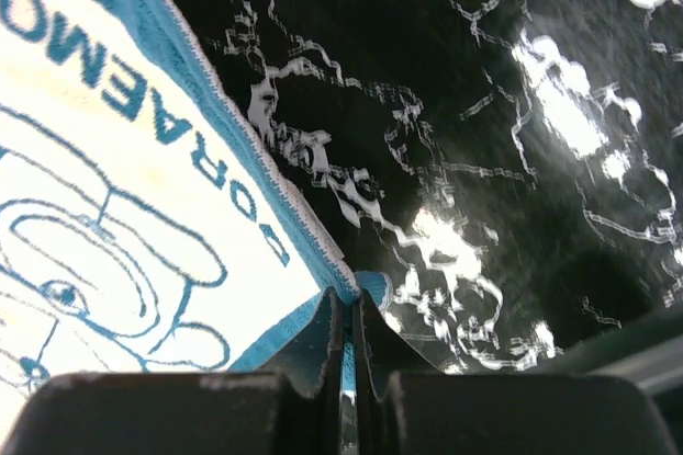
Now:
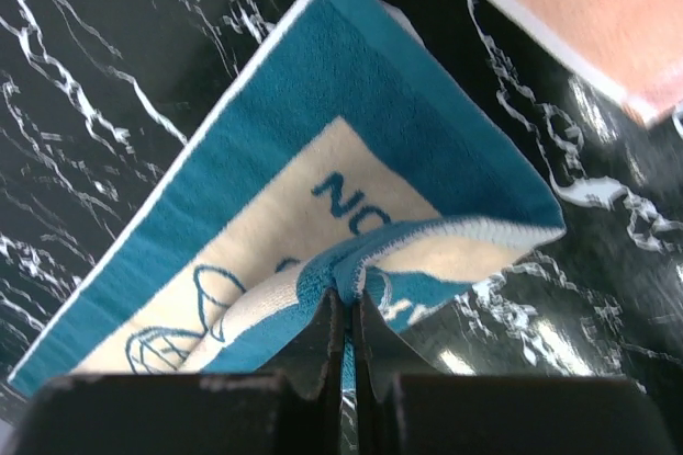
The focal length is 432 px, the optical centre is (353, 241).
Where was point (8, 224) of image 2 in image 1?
out of view
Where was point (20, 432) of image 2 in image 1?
on the gripper
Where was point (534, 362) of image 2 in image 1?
[359, 223]
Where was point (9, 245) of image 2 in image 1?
out of view
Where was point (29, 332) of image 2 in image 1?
out of view
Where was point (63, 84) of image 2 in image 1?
out of view
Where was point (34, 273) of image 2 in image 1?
out of view
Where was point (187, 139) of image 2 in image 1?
out of view
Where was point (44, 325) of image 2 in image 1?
out of view
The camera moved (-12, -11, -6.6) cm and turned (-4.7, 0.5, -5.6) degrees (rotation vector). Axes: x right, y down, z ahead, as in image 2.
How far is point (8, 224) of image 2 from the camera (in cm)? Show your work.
Match in image 1: out of view, so can't triangulate
Estimated depth ≈ 37.6 cm
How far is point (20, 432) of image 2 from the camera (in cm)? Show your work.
Match in image 1: it moves with the camera, so can't triangulate
Estimated depth ≈ 3.2 cm
